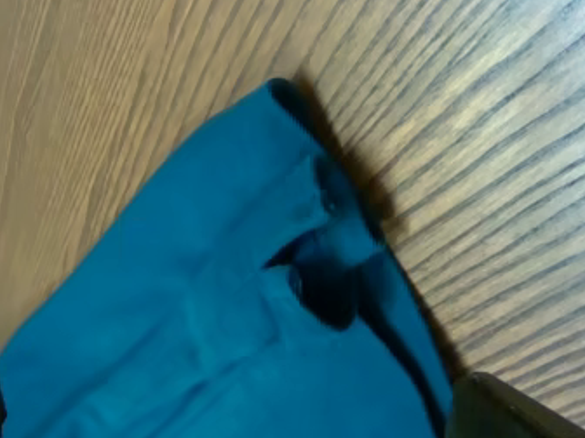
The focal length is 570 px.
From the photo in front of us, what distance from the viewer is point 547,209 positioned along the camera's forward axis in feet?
0.591

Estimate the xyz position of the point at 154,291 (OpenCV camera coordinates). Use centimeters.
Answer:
(-7.9, 4.1, 31.5)

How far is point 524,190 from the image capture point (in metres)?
0.183

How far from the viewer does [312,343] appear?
0.792 feet

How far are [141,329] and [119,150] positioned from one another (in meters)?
0.109

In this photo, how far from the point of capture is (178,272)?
0.294 metres

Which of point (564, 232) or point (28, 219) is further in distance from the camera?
point (28, 219)

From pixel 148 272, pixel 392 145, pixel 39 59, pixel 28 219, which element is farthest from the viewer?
pixel 28 219

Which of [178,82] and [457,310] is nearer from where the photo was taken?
[457,310]

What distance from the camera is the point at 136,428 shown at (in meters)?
0.364

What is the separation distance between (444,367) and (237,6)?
0.166m

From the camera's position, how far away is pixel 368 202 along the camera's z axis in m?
0.222

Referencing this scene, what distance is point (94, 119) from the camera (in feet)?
1.096

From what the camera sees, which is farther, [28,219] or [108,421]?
[28,219]

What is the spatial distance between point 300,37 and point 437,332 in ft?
0.406

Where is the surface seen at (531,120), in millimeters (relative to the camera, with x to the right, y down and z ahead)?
(70, -29, 175)

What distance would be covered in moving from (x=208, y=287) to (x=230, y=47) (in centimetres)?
11.5

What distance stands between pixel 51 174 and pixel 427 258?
0.296 metres

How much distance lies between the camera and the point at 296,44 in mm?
220

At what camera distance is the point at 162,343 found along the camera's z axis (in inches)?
12.65

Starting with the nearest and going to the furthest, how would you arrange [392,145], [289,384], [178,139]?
1. [392,145]
2. [289,384]
3. [178,139]

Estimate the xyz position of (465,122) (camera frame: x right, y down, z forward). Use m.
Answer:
(0.055, -0.031, 0.187)

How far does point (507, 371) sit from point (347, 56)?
0.407 feet
